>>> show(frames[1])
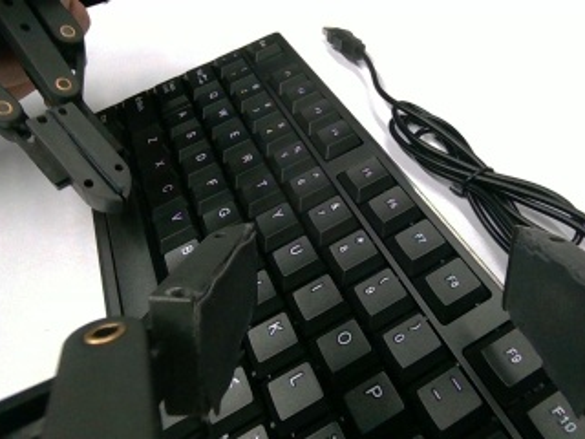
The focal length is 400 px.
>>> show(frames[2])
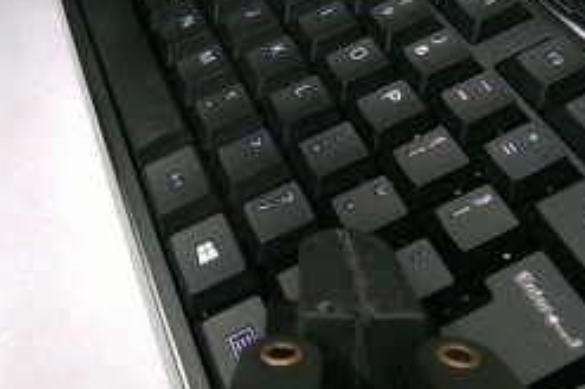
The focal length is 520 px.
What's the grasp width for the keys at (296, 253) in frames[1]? About 1.5 cm
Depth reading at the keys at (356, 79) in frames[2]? About 13.8 cm
